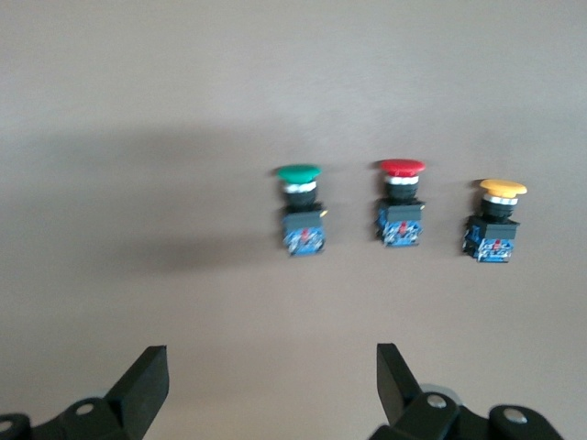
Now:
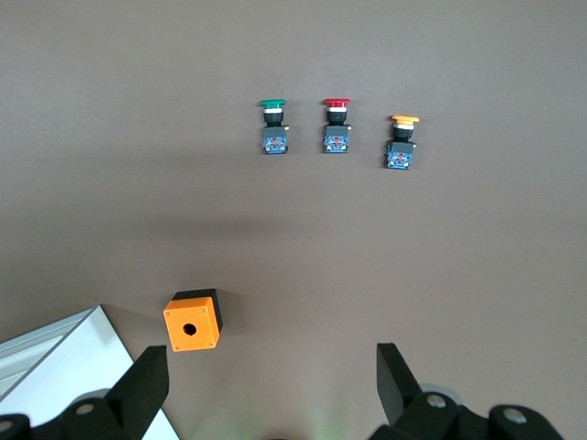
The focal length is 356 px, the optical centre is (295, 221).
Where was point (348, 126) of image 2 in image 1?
[421, 205]
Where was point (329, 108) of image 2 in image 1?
[390, 178]
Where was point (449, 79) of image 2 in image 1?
[564, 122]
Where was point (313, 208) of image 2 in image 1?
[359, 320]
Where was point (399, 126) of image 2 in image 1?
[494, 199]
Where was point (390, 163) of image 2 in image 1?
[481, 254]
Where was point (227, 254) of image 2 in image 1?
[228, 396]
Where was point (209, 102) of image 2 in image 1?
[189, 171]
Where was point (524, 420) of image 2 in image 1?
on the gripper
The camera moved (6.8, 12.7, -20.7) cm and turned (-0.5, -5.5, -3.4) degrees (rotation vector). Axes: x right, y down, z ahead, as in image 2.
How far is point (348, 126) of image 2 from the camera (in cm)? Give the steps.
Match in image 1: (421, 205)
Lens distortion: small
Corrected for the turn = (421, 205) rotated by (0.5, 5.5, 3.4) degrees = (462, 210)
Shift in x = 462 − 348 = 114 px
Pixels from centre = 462 − 295 = 167 px
Depth = (focal length × move right − pixels from centre × move ahead) ÷ shift = (356 × 6.8 − 167 × (-20.7)) ÷ 114 = (2420.8 − (-3456.9)) ÷ 114 = 5877.7 ÷ 114 = 51.6 cm
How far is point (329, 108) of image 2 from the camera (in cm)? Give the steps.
Match in image 1: (390, 178)
Lens distortion: small
Corrected for the turn = (390, 178) rotated by (0.5, 5.5, 3.4) degrees = (430, 180)
Shift in x = 430 − 329 = 101 px
Pixels from centre = 430 − 295 = 135 px
Depth = (focal length × move right − pixels from centre × move ahead) ÷ shift = (356 × 6.8 − 135 × (-20.7)) ÷ 101 = (2420.8 − (-2794.5)) ÷ 101 = 5215.3 ÷ 101 = 51.6 cm
